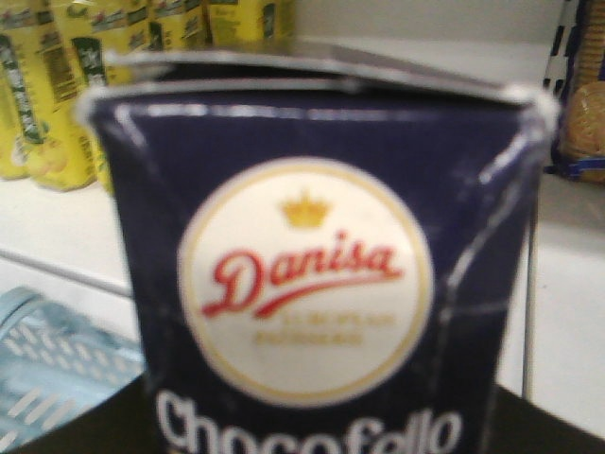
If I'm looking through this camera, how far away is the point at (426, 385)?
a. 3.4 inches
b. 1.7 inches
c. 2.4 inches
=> c. 2.4 inches
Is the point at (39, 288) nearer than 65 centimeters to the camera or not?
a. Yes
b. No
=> a. Yes
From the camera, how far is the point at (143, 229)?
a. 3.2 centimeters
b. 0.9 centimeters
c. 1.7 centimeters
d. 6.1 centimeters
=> d. 6.1 centimeters
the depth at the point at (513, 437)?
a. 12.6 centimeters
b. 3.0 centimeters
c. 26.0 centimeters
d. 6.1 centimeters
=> d. 6.1 centimeters
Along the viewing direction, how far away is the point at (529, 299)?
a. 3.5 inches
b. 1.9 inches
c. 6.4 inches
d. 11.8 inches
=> d. 11.8 inches
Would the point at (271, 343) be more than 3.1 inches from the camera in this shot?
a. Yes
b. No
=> b. No
